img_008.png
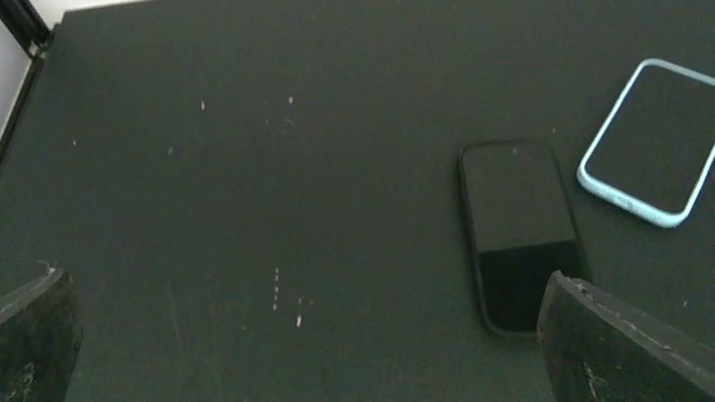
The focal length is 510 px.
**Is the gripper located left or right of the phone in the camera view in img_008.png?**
Left.

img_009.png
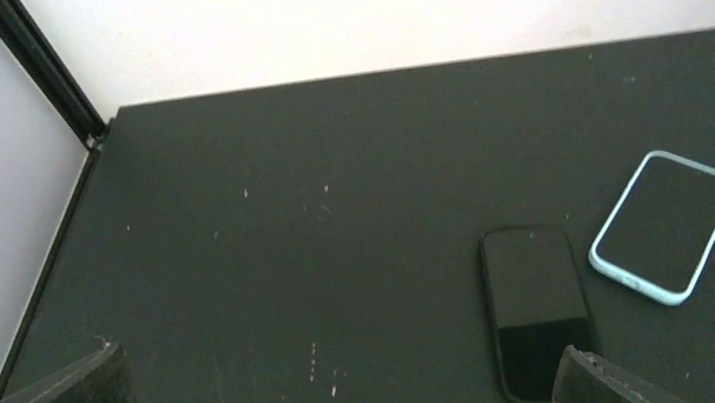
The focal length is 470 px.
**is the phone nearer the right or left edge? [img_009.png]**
Right.

